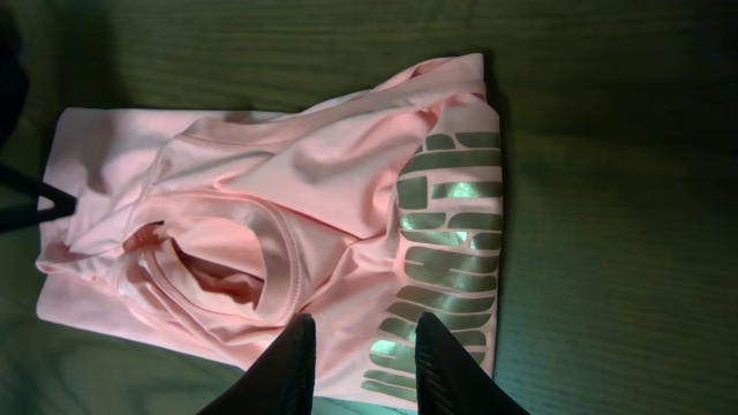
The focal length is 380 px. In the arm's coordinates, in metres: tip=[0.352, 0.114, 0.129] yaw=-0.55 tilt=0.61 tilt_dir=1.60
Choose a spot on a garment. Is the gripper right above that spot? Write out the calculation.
Garment: pixel (260, 217)
Going straight down, the gripper lands at: (441, 287)
Error right in the image: about -0.107 m
Error up in the image: about 0.038 m
Image right, in the arm's axes = (cos(yaw), sin(yaw)) = (cos(-0.55), sin(-0.55)) = (0.853, -0.523)
Image up, in the arm's axes = (-sin(yaw), cos(yaw)) = (0.523, 0.853)
Move = error right * image right + error up * image up = -0.107 * (0.853, -0.523) + 0.038 * (0.523, 0.853) = (-0.071, 0.088) m
Goal = tip + move = (0.352, 0.114) + (-0.071, 0.088) = (0.281, 0.202) m
Length of the move = sqrt((-0.071)^2 + 0.088^2) = 0.113 m
Lined up (within 0.02 m)? 0.113 >= 0.02, so no
